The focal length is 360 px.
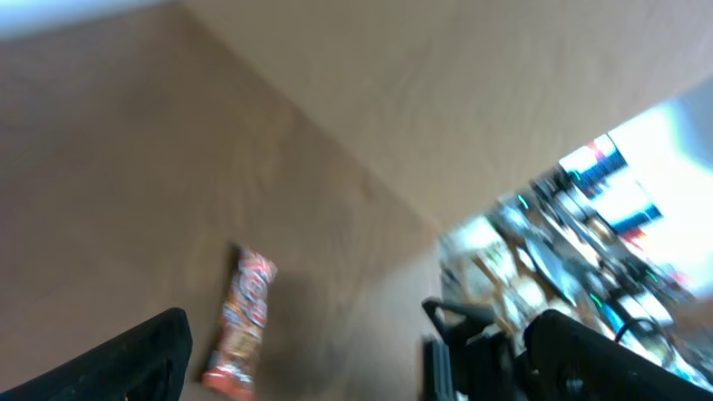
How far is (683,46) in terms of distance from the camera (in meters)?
0.647

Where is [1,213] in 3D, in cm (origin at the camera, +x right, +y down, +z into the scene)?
(-32.6, 1.1, 32.7)

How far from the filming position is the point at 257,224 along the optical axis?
1.772ft

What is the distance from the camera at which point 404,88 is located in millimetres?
764

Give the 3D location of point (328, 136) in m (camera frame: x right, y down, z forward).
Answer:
(-0.073, -0.150, 0.846)

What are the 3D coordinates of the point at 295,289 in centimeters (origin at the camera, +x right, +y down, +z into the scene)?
(-9.1, 12.7, 52.2)

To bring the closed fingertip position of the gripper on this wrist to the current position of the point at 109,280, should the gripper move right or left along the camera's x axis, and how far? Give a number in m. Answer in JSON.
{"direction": "left", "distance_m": 0.249}

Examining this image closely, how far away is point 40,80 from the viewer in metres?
0.423

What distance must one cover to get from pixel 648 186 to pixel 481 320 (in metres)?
3.070

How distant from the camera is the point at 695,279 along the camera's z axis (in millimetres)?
2732

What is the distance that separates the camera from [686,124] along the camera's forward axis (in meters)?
2.442

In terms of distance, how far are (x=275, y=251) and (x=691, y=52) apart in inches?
31.90

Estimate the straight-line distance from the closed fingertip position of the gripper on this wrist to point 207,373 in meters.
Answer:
0.350

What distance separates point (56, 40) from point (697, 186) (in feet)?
11.692

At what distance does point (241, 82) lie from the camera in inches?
28.33

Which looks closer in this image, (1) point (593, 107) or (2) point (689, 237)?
(1) point (593, 107)

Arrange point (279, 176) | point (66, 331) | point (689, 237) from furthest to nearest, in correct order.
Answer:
point (689, 237), point (279, 176), point (66, 331)

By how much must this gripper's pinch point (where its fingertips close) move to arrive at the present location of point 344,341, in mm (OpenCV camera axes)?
(-20, 174, 438)

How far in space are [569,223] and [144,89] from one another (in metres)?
2.467

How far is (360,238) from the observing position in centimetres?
70.7

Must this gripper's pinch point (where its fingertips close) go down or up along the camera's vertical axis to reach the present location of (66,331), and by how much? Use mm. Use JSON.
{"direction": "down", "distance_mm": 80}

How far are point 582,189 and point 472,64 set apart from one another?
2445 millimetres

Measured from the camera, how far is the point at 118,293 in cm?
35.8

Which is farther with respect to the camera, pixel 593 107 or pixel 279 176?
pixel 593 107

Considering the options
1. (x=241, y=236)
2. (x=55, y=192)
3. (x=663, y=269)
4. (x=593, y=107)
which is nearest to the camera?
(x=55, y=192)

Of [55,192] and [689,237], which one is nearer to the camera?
[55,192]

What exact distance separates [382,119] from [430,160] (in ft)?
0.500
